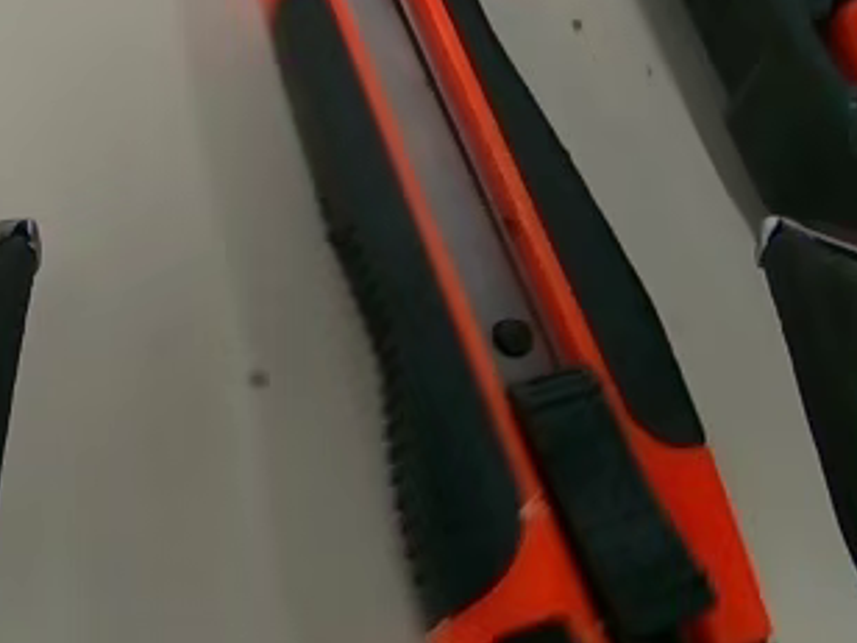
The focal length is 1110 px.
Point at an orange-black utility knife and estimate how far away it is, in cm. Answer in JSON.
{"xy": [582, 574], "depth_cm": 12.1}
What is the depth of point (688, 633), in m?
0.12
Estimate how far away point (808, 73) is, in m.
0.15
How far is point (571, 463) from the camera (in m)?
0.13
